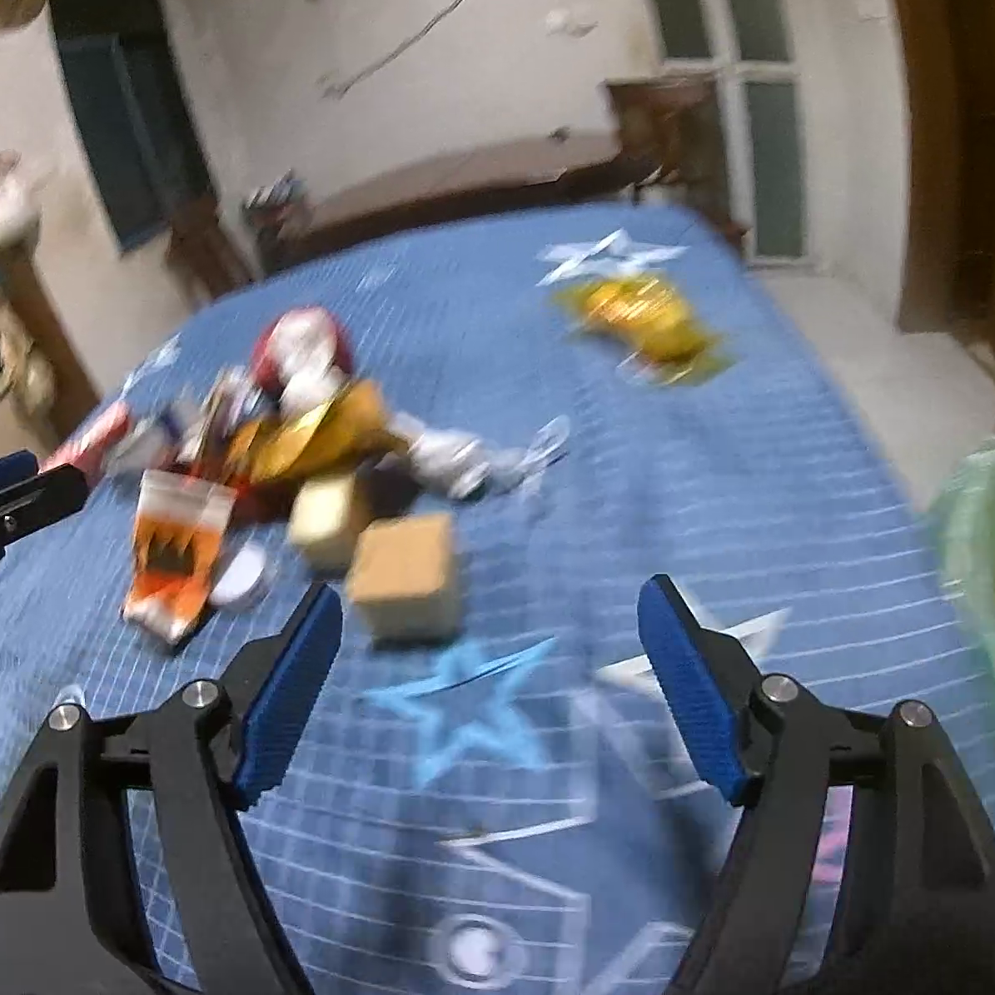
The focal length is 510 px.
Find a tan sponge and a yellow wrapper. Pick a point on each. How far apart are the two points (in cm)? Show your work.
Tan sponge: pixel (401, 583), depth ≈ 18.7 cm
Yellow wrapper: pixel (646, 312), depth ≈ 30.0 cm
Gap across the image ≈ 19.1 cm
Depth gap = 30.0 - 18.7 = 11.3 cm
Distance = √(gap across the image² + depth gap²) = √(19.1² + 11.3²) = 22.2 cm
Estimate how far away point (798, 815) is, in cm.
4.4
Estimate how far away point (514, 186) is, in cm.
93.7
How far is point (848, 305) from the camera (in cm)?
167.3
